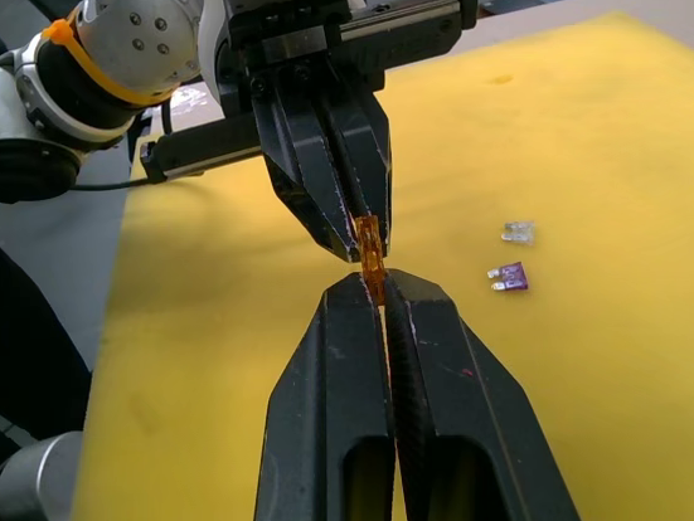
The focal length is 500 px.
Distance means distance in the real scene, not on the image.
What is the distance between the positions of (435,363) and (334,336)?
1.5 centimetres

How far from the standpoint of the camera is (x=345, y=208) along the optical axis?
113mm

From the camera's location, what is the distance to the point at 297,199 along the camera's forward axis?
12.3cm

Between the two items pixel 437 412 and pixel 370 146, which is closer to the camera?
pixel 437 412

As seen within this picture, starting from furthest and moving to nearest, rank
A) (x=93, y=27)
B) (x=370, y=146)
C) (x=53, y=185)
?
(x=53, y=185), (x=93, y=27), (x=370, y=146)

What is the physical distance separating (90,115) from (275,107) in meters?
0.178

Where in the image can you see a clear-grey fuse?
(517, 232)

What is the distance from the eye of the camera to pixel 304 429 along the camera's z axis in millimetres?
63

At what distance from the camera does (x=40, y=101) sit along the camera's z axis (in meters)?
0.257

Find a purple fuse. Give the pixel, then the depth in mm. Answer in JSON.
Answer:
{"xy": [509, 278], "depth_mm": 281}

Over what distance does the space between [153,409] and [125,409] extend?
0.64 inches

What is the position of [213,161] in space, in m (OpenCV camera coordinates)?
(-0.043, -0.031, 0.156)

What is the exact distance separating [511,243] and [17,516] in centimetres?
38.0

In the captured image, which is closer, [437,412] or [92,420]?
[437,412]

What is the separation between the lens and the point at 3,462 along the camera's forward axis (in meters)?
0.398

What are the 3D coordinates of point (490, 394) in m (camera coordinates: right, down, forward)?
(0.019, 0.018, 0.067)

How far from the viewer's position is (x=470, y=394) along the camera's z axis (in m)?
0.065

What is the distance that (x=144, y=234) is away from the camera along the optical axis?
35.9cm

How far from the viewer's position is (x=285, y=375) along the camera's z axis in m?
0.071
